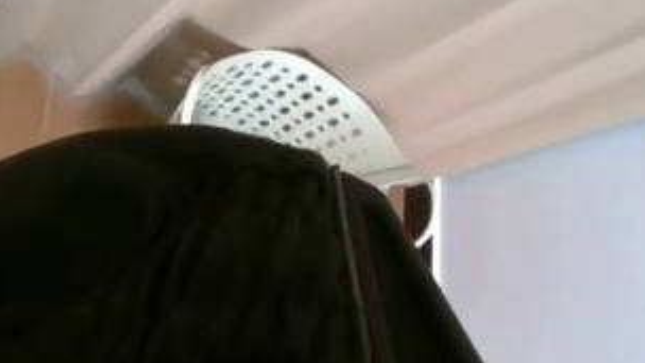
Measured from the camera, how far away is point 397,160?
1.209m

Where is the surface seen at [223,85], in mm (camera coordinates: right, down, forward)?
(-172, -164, 1183)

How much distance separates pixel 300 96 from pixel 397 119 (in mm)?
192

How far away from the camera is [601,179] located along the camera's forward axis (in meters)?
1.244

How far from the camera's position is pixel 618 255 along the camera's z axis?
3.911 ft

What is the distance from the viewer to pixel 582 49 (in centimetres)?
98.3

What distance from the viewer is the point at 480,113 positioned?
1235mm

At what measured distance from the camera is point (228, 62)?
1.055m

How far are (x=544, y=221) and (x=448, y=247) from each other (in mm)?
254

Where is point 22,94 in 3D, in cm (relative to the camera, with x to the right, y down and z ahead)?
(-53.6, -15.5, 118.4)

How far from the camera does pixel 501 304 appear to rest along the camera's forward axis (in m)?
1.380

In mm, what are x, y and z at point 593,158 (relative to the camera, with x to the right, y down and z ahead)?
(480, -39, 1267)

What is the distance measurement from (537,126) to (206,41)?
607mm

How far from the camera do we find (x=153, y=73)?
3.966ft

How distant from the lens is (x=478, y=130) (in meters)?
1.311
